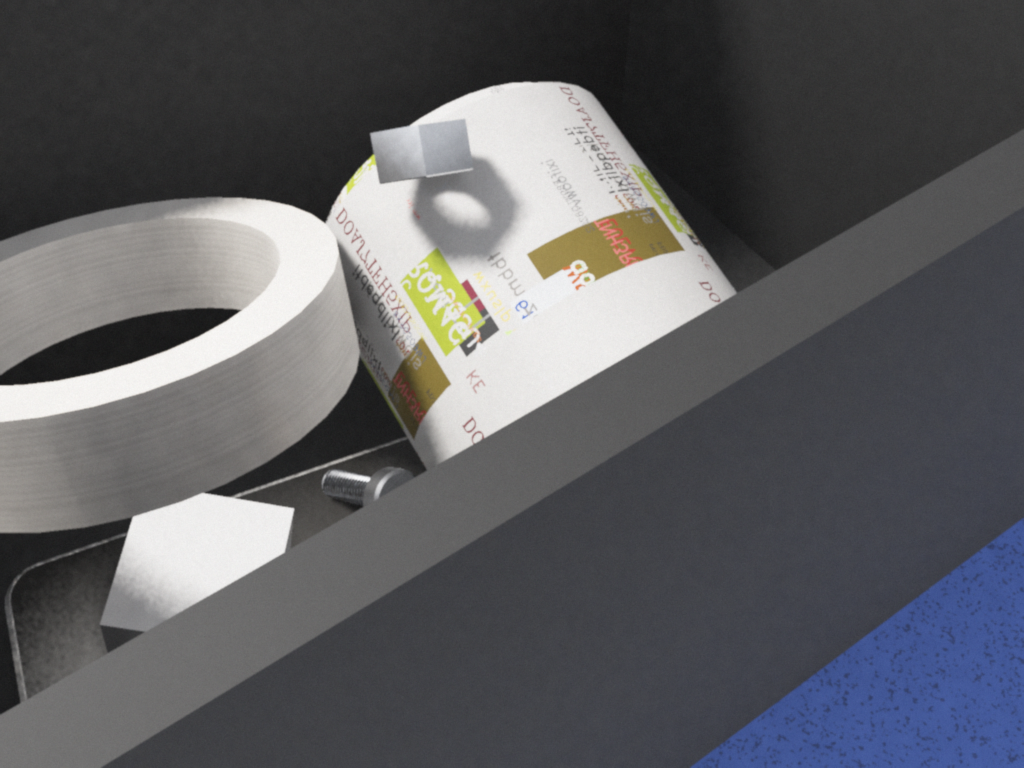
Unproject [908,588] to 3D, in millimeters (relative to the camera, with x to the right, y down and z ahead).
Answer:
(100, 52, 286)

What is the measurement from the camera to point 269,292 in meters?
0.227

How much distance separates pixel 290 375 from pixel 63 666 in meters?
0.116

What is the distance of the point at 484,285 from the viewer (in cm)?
23.7

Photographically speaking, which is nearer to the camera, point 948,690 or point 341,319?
point 341,319

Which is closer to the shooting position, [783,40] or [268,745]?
[268,745]

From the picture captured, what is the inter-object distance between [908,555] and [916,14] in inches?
5.09

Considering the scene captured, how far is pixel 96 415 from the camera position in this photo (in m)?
0.196

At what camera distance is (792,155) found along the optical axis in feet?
1.103

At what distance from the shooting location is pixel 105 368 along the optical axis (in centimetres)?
33.9

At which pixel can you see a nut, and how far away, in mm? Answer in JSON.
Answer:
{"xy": [422, 151], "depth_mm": 222}

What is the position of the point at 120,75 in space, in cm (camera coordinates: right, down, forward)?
(-9.5, -7.5, 27.7)

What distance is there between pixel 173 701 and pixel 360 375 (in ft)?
0.779

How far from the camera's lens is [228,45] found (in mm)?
289

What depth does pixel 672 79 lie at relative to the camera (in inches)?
14.51

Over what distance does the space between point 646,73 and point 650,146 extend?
0.028 m

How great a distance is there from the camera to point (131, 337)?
0.337 meters
